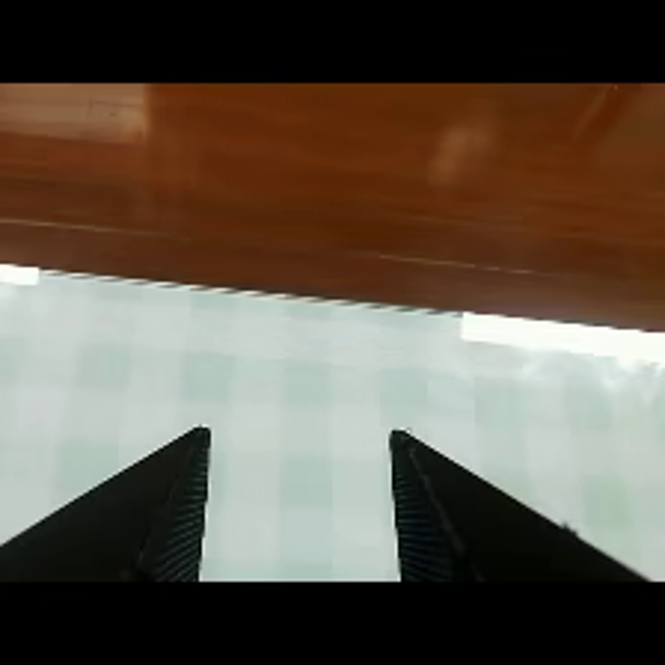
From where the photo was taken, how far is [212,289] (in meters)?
0.594

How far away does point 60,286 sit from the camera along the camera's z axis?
565 millimetres

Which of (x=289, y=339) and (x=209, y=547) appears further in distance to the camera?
(x=289, y=339)

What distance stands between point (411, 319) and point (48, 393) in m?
0.294

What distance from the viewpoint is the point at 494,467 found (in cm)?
54.9

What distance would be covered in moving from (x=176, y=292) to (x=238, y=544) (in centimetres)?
21.0

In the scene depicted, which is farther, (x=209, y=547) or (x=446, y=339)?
(x=446, y=339)

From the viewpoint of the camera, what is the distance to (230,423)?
532 mm

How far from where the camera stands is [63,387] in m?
0.524

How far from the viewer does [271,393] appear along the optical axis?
0.549 metres

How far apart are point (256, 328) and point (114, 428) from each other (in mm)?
138

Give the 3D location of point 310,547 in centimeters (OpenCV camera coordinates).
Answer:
(0.1, 14.2, 49.5)

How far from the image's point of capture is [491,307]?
0.626 metres

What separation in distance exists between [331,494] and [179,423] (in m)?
0.122

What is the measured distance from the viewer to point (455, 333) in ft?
1.984

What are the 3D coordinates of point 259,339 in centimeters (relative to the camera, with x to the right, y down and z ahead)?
(-4.0, -0.3, 57.1)

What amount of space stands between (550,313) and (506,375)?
8.4 centimetres

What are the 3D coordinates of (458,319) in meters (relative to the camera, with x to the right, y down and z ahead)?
(0.128, -0.021, 0.613)

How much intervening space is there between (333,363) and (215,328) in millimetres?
99

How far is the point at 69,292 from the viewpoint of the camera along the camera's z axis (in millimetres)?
564
